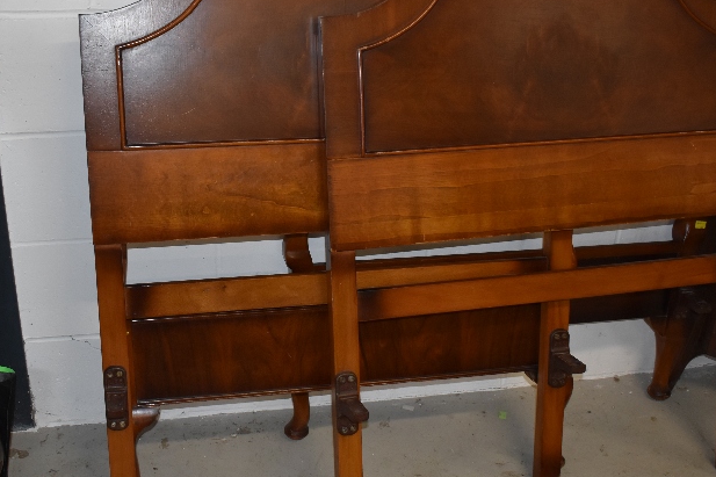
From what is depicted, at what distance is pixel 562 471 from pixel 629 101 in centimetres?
80

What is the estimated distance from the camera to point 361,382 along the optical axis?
68.1 inches

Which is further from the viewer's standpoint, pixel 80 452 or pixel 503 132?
pixel 80 452

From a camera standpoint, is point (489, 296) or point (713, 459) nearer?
point (489, 296)

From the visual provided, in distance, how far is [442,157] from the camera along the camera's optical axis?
5.00ft

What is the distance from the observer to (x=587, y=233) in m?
2.04

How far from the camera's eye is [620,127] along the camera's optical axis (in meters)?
1.62

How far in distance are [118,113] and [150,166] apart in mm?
107

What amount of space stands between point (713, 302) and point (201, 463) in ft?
3.99

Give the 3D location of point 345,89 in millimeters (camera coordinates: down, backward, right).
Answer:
(-255, -1452, -22)

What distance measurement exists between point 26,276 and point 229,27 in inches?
29.4

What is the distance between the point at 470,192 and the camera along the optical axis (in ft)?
5.09

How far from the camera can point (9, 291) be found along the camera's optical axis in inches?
70.9

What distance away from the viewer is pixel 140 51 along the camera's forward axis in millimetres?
1462

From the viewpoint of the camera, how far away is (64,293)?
1.84 metres

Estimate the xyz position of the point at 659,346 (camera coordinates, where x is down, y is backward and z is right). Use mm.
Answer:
(262, -2115, 732)

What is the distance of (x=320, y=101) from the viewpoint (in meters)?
1.56

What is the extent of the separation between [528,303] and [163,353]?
2.39 ft

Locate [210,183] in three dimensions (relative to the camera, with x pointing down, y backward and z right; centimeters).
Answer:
(-10, -151, -27)

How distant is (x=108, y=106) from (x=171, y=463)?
84cm

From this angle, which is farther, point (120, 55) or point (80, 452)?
point (80, 452)
